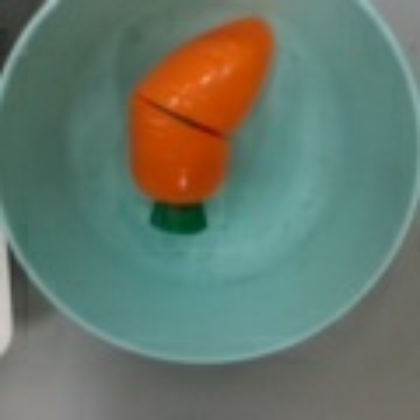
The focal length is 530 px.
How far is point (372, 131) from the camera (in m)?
0.18
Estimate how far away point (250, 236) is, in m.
0.21
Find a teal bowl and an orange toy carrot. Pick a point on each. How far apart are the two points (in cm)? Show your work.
Teal bowl: at (320, 197), depth ≈ 20.1 cm
Orange toy carrot: at (183, 113), depth ≈ 16.6 cm
Difference in the image plane ≈ 5.4 cm
Depth difference = 20.1 − 16.6 = 3.5 cm
Distance = √(difference in the image plane² + depth difference²) = √(5.4² + 3.5²) = 6.4 cm
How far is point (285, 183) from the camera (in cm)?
20.3
